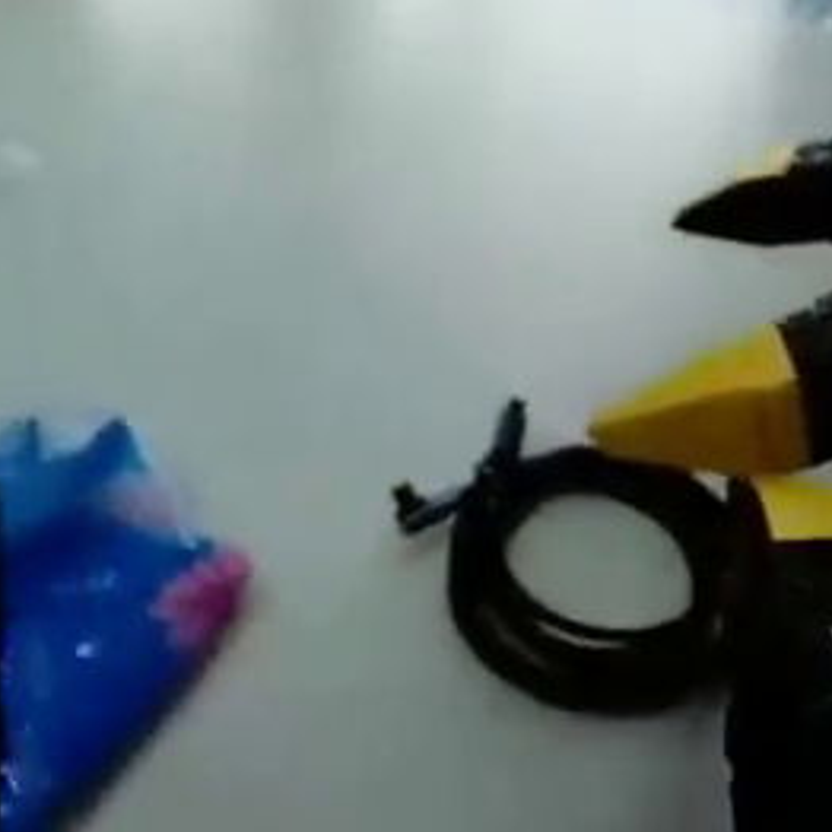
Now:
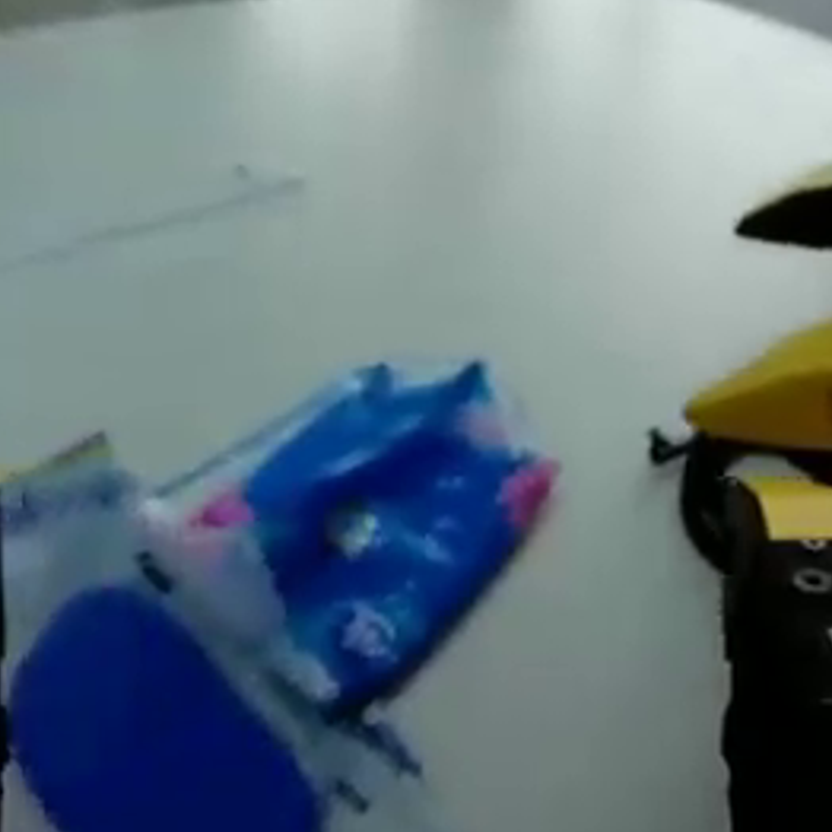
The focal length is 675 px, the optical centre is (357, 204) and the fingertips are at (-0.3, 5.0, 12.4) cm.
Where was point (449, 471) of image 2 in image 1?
[102, 565]
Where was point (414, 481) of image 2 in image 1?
[62, 577]
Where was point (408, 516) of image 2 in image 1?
[52, 624]
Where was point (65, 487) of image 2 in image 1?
out of view
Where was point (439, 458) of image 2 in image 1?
[94, 547]
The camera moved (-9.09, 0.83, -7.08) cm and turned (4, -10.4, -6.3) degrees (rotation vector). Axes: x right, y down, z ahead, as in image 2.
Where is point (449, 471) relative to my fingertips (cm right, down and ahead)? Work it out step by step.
In image 1: (102, 565)
Lens distortion: too large to triangulate
Depth by eye ≈ 23.9 cm
Right of the camera ≈ 3.5 cm
Down from the camera ≈ 10.1 cm
From the fingertips = (right, down, depth) − fingertips = (3.5, 10.1, 23.9) − (-0.3, 5.0, 12.4) = (3.8, 5.1, 11.5) cm
Between the fingers? no
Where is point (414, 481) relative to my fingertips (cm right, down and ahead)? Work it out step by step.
In image 1: (62, 577)
Lens distortion: too large to triangulate
Depth by eye ≈ 23.1 cm
Right of the camera ≈ 2.1 cm
Down from the camera ≈ 10.1 cm
From the fingertips = (right, down, depth) − fingertips = (2.1, 10.1, 23.1) − (-0.3, 5.0, 12.4) = (2.4, 5.1, 10.7) cm
Between the fingers? no
